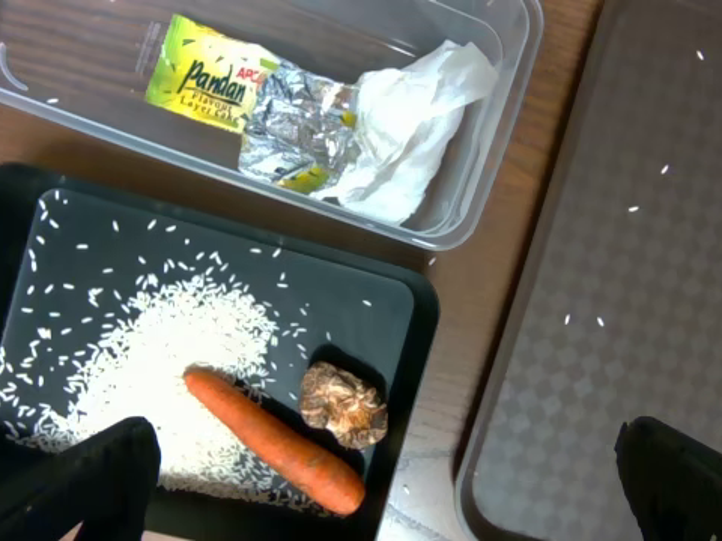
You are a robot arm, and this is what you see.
Input: ok so pixel (292,200) and pixel (483,89), which one is further away from the camera in this shot
Tell me briefly.
Output: Probably pixel (292,200).
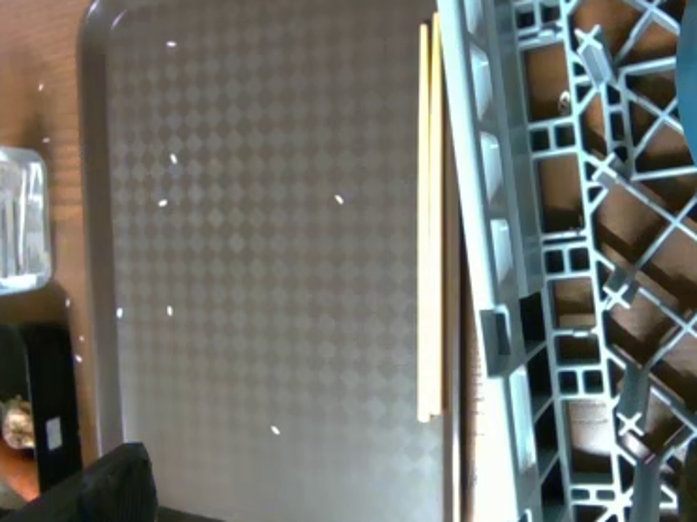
Input: ok so pixel (310,214) and pixel (61,64), which one is further away from the camera in this shot
Tell me briefly.
Output: Probably pixel (61,64).
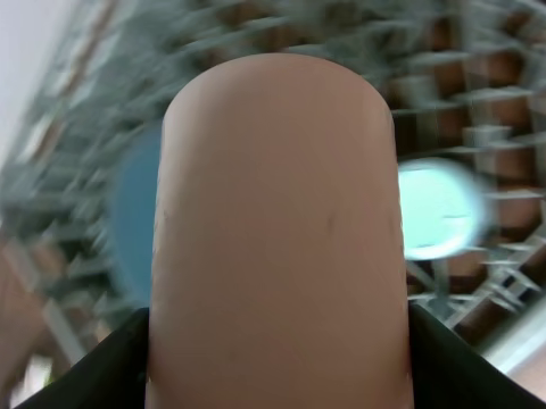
Input: ok so pixel (344,136) and pixel (174,19), which one is further away from the camera in this shot
Tell me briefly.
Output: Probably pixel (174,19).
